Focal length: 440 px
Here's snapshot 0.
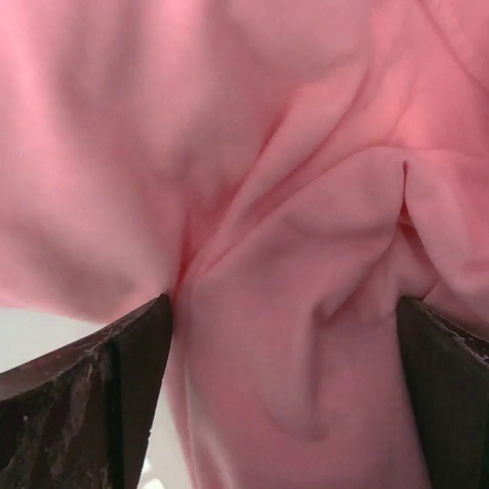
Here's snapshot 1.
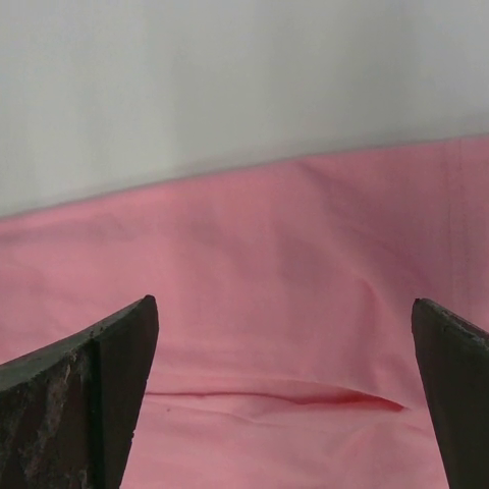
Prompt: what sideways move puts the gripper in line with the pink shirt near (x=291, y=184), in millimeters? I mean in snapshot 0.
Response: right: 3

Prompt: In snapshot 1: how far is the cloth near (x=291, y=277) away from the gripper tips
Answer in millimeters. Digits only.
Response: 72

